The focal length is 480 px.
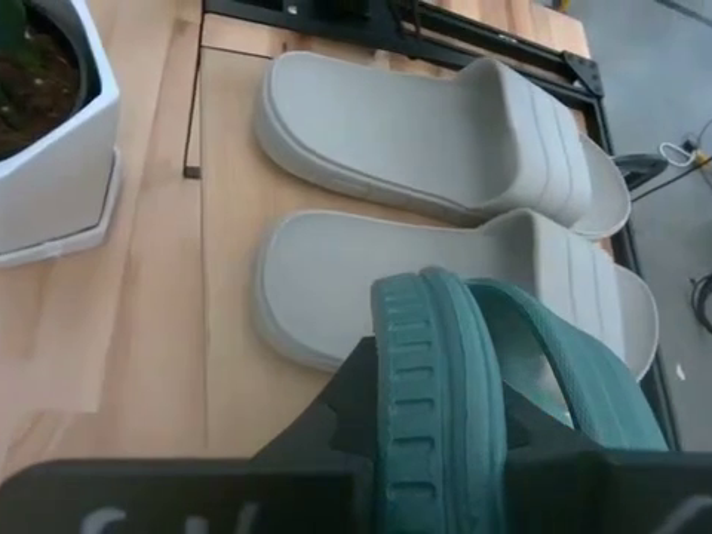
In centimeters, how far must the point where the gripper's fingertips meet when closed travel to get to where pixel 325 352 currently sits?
12.0

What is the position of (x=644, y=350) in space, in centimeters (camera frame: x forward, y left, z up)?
(30.3, -18.3, -5.3)

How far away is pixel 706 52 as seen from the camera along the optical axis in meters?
2.835

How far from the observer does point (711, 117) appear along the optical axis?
258.0cm

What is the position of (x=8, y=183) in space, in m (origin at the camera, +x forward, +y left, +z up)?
(0.240, 0.173, 0.042)

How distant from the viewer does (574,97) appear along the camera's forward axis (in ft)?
2.109

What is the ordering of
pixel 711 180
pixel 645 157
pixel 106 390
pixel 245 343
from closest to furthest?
pixel 245 343
pixel 106 390
pixel 645 157
pixel 711 180

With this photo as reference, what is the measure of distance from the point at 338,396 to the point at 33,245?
0.337 m

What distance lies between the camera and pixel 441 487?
2.51 inches

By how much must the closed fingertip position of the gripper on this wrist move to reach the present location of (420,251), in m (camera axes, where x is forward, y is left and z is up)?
(0.157, -0.024, 0.028)

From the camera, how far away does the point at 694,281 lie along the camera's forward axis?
2029mm

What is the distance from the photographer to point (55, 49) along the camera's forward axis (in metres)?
0.273

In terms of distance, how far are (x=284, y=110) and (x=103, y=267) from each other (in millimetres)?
204

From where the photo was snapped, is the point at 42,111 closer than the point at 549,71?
Yes

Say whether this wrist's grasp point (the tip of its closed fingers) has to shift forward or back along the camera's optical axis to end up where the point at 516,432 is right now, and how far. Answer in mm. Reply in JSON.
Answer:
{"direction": "back", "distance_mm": 45}

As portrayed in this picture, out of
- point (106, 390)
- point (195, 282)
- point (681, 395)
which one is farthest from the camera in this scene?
point (681, 395)

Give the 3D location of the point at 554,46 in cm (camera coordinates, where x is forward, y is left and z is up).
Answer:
(69.0, -28.5, 31.7)

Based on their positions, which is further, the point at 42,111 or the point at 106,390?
the point at 106,390

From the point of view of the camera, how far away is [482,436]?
2.59 inches

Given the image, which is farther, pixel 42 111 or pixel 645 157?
pixel 645 157

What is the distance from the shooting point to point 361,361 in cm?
9.1

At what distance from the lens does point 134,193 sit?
0.392 m

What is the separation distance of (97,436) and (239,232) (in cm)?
18.9

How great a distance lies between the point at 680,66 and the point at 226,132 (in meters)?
3.217

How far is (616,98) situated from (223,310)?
2.606m

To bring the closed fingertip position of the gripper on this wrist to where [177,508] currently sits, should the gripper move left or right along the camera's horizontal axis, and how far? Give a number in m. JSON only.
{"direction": "left", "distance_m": 0.025}
